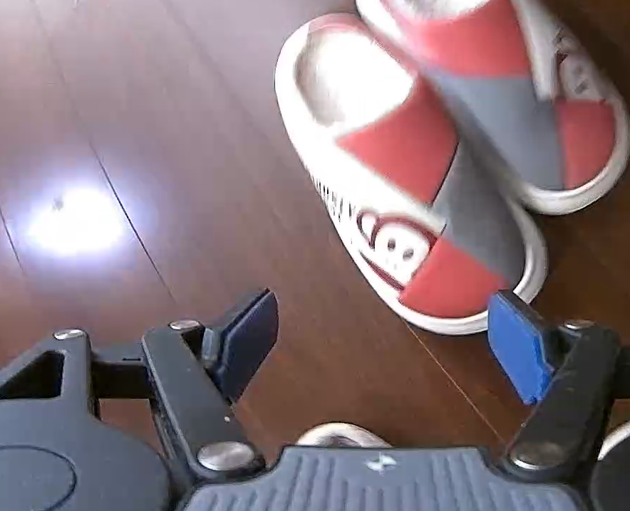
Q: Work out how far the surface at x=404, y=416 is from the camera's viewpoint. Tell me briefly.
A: Approximately 0.319 metres.
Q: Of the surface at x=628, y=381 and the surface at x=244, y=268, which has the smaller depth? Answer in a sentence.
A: Pretty sure it's the surface at x=628, y=381.
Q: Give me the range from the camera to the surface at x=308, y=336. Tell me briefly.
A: 0.345 metres or so.
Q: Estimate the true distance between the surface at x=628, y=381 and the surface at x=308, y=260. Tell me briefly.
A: Looks like 0.277 metres.
